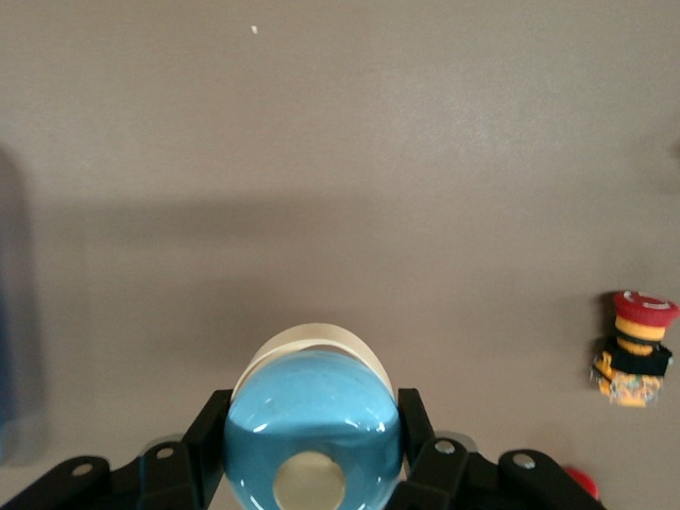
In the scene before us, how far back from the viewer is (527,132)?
0.280 meters

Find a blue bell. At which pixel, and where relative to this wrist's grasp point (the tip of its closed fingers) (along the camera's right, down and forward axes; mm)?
[313,431], offset (3, -11, -50)

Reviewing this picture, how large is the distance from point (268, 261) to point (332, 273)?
4.7cm

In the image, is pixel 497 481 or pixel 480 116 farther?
pixel 480 116

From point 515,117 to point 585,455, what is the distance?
274 millimetres

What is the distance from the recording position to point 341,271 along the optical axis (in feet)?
0.987

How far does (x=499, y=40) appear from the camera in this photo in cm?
26.8

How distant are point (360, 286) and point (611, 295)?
0.187 meters

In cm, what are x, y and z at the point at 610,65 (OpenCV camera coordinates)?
(17.8, -12.7, 27.1)

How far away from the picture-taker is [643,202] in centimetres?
28.9

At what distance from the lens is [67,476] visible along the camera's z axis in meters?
0.100

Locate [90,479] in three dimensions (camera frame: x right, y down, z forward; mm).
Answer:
(-61, 55, 100)

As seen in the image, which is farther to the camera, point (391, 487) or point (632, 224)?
point (632, 224)

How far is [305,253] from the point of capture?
11.76 inches

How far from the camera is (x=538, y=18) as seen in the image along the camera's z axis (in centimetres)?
26.5

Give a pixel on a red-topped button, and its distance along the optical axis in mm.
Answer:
(635,347), 285 mm

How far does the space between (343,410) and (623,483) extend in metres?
0.350

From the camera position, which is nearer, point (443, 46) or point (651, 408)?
point (443, 46)

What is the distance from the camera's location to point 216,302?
1.008 feet
